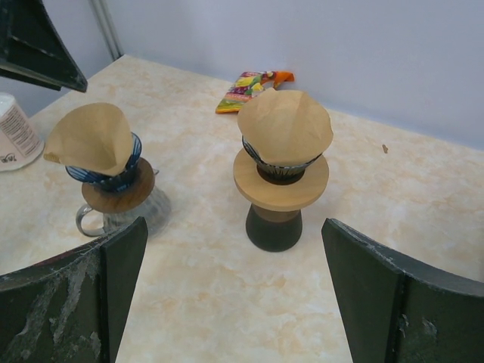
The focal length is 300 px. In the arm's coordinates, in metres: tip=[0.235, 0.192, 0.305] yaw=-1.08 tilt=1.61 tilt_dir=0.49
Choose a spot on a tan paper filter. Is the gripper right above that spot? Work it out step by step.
Tan paper filter: at (91, 139)
Where the gripper would land: (245, 358)
Gap right in the picture ≈ -0.183 m
Gap up in the picture ≈ 0.199 m
Picture right, in the arm's axes = (cos(yaw), sin(yaw)) = (cos(-1.08), sin(-1.08)) = (0.471, -0.882)
Picture up, in the arm's axes = (-sin(yaw), cos(yaw)) = (0.882, 0.471)
Move = gap right * picture right + gap up * picture up = -0.183 * (0.471, -0.882) + 0.199 * (0.882, 0.471) = (0.089, 0.255) m
Target = tip + move = (0.235, 0.192) + (0.089, 0.255) = (0.324, 0.447) m
Length of the move = sqrt(0.089^2 + 0.255^2) = 0.270 m
Lined up (within 0.02 m)? 0.270 >= 0.02, so no
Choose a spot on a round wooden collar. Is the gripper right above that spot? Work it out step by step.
Round wooden collar: at (293, 197)
Where the gripper would land: (245, 358)
Gap right in the picture ≈ 0.059 m
Gap up in the picture ≈ 0.136 m
Picture right, in the arm's axes = (cos(yaw), sin(yaw)) = (cos(-1.08), sin(-1.08)) = (0.471, -0.882)
Picture up, in the arm's axes = (-sin(yaw), cos(yaw)) = (0.882, 0.471)
Move = gap right * picture right + gap up * picture up = 0.059 * (0.471, -0.882) + 0.136 * (0.882, 0.471) = (0.148, 0.012) m
Target = tip + move = (0.235, 0.192) + (0.148, 0.012) = (0.383, 0.204) m
Length of the move = sqrt(0.148^2 + 0.012^2) = 0.148 m
Lined up (within 0.02 m)? 0.148 >= 0.02, so no
